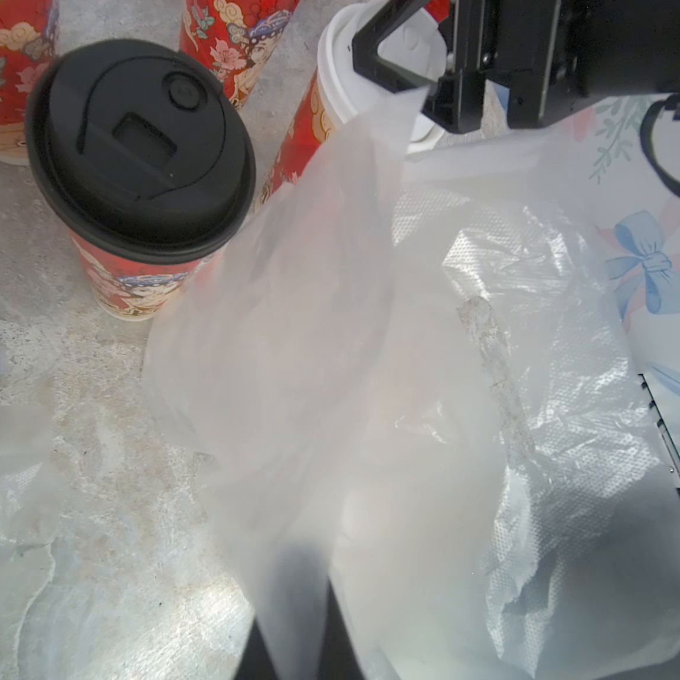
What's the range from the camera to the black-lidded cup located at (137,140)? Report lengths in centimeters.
approximately 14.9 cm
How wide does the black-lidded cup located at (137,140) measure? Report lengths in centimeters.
approximately 8.0 cm
